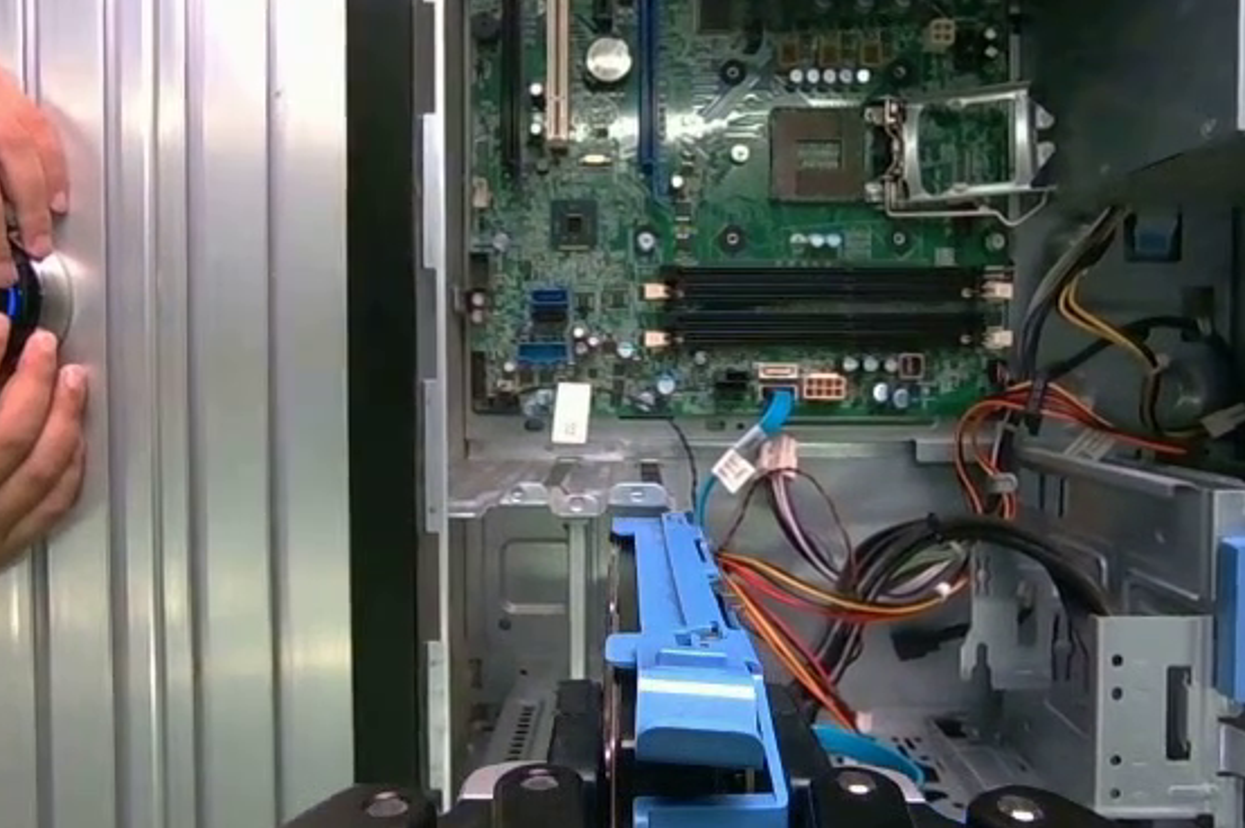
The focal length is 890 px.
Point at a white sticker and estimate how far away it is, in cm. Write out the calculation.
Pixel: (570, 397)
Edge pixels: (568, 441), (575, 383)
Apparent size = √((575 − 568)² + (441 − 383)²) = 58 px
Actual size ≈ 2.3 cm
Distance = focal length × actual size / apparent size = 890 × 2.3 / 58 = 35.3 cm
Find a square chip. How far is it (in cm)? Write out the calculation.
Pixel: (816, 142)
Edge pixels: (773, 155), (865, 155)
Apparent size = 865 − 773 = 92 px
Actual size ≈ 4.1 cm
Distance = focal length × actual size / apparent size = 890 × 4.1 / 92 = 39.7 cm
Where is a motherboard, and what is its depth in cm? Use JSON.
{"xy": [696, 244], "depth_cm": 40.2}
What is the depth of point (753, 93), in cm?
40.0
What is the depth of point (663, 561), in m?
0.19
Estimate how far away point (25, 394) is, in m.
0.40
